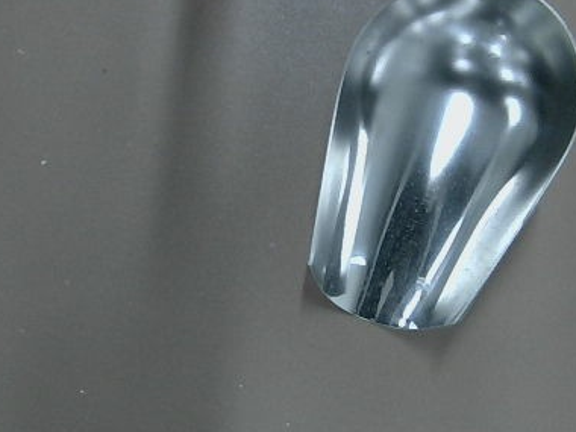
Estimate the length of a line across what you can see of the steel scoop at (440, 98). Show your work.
Actual span ≈ 9.5 cm
Opposite edges: (345, 75), (573, 132)
Apparent span = √((573 − 345)² + (132 − 75)²) = 235 px
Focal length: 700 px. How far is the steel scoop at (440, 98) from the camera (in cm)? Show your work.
Distance from the camera = focal length × actual span ÷ apparent span = 700 × 9.5 ÷ 235 = 28.3 cm
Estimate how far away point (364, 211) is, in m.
0.293
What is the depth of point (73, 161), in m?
0.315
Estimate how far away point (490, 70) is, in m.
0.285
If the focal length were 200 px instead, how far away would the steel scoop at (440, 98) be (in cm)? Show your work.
Distance from the camera = focal length × actual span ÷ apparent span = 200 × 9.5 ÷ 235 = 8.1 cm
